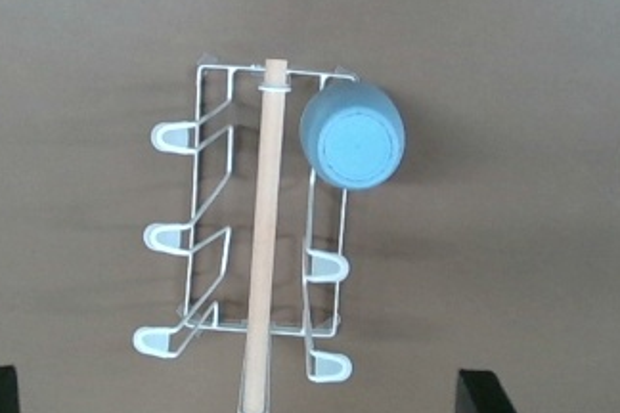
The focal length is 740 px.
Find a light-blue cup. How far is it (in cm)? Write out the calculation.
Pixel: (354, 140)
Endpoints: (301, 134), (404, 134)
Size in the image = 404 - 301 = 103 px
True size ≈ 6.8 cm
Distance = focal length * true size / size in the image = 740 * 6.8 / 103 = 48.9 cm
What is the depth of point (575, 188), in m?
0.638
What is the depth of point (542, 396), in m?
0.663
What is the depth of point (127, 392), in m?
0.665
